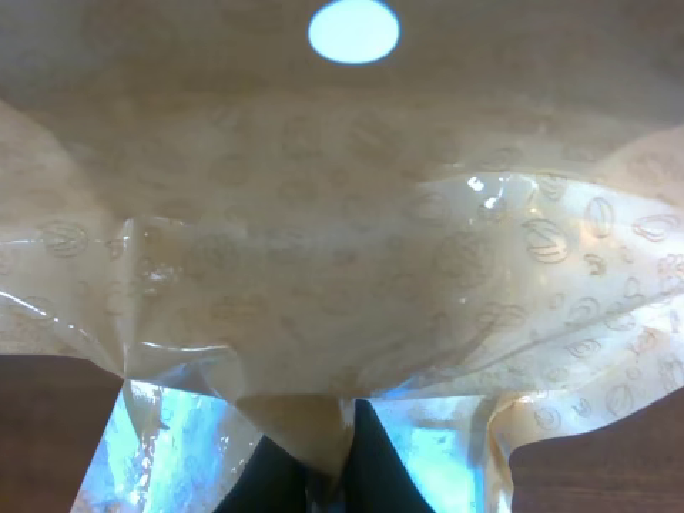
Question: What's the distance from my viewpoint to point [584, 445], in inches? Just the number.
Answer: 9.2

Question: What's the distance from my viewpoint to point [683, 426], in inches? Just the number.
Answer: 8.8

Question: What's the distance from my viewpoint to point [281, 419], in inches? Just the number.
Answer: 3.3

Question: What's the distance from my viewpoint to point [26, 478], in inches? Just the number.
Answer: 13.1

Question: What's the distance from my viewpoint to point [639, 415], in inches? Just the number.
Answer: 9.2

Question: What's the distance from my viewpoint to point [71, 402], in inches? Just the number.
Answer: 14.3

